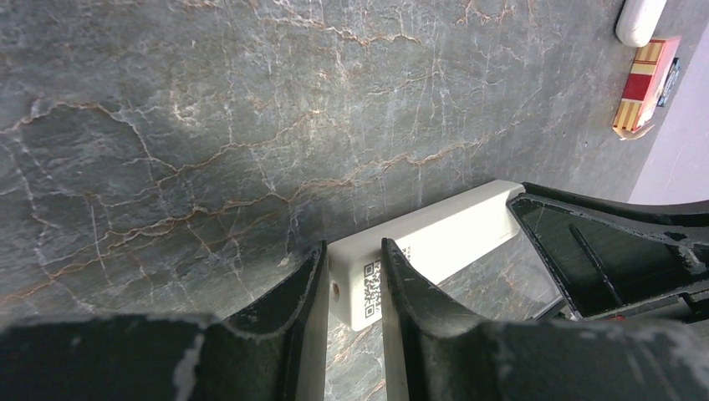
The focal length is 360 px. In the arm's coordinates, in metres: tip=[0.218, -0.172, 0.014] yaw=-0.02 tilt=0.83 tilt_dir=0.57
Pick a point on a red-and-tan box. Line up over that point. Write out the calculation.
Red-and-tan box: at (653, 56)
Going straight down, the gripper lands at: (355, 246)
Error right in the image ≈ 0.382 m
Error up in the image ≈ 0.054 m
Image right, in the arm's axes = (cos(yaw), sin(yaw)) = (cos(-0.02), sin(-0.02)) = (1.000, -0.020)
Image up, in the arm's axes = (-sin(yaw), cos(yaw)) = (0.020, 1.000)
Move = error right · image right + error up · image up = 0.382 · (1.000, -0.020) + 0.054 · (0.020, 1.000) = (0.383, 0.046) m
Target = tip + move = (0.218, -0.172) + (0.383, 0.046) = (0.601, -0.126) m
Distance to move = √(0.383² + 0.046²) = 0.386 m
Lined up to begin with (within 0.02 m)? 0.386 ≥ 0.02, so no
